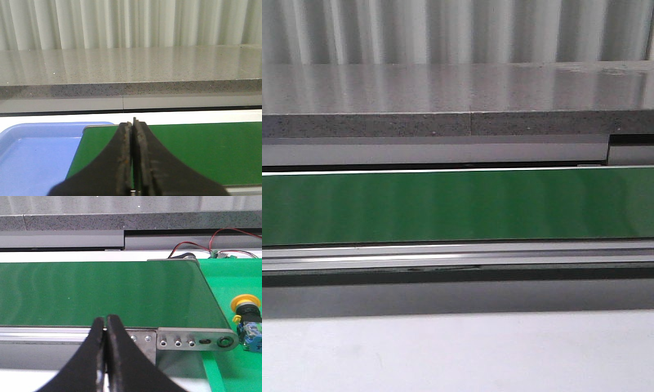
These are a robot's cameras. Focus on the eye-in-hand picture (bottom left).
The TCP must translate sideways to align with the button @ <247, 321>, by 17.8 cm right.
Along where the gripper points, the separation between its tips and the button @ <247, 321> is 16.9 cm.
